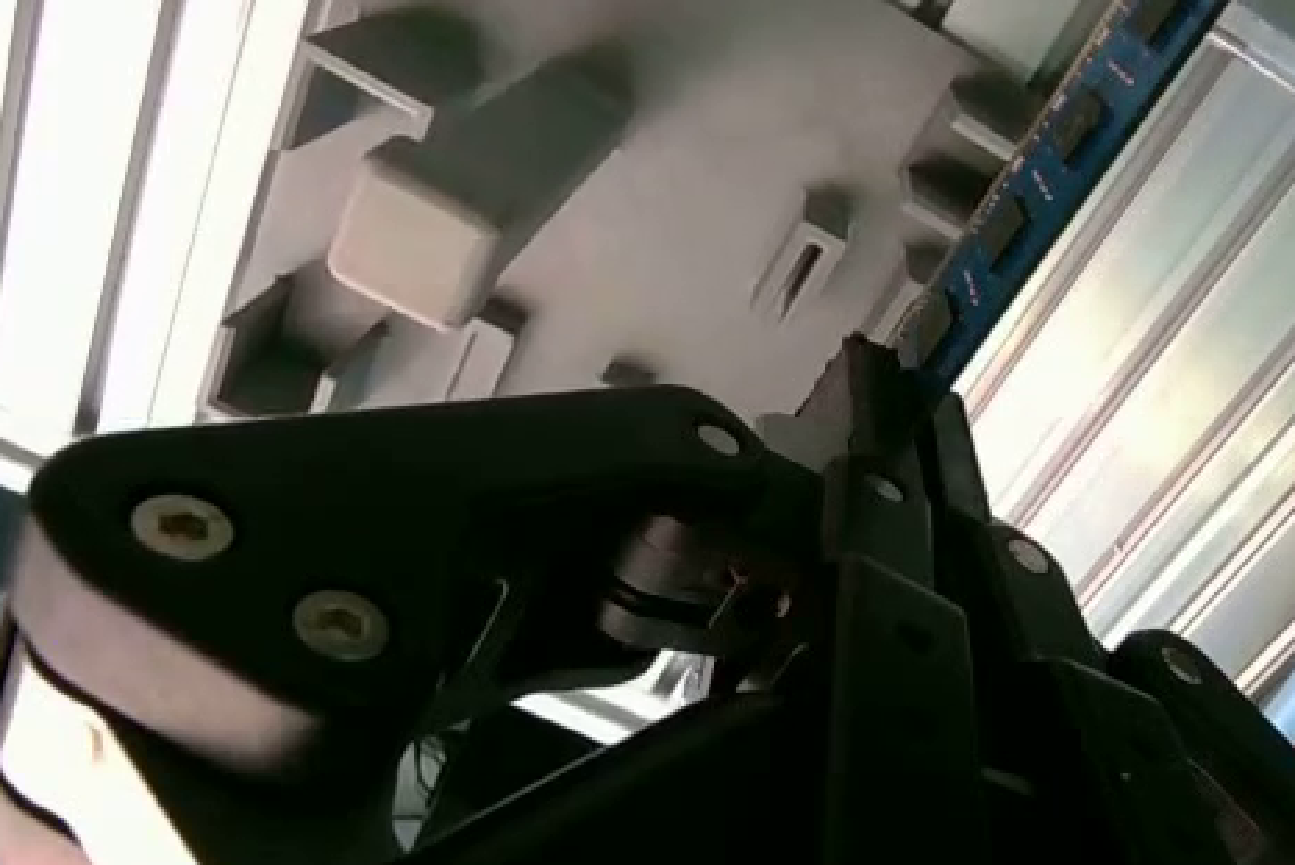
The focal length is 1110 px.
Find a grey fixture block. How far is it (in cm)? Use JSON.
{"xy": [415, 59], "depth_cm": 31.1}
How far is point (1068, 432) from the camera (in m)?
0.381
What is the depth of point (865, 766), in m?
0.079
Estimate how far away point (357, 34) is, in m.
0.304
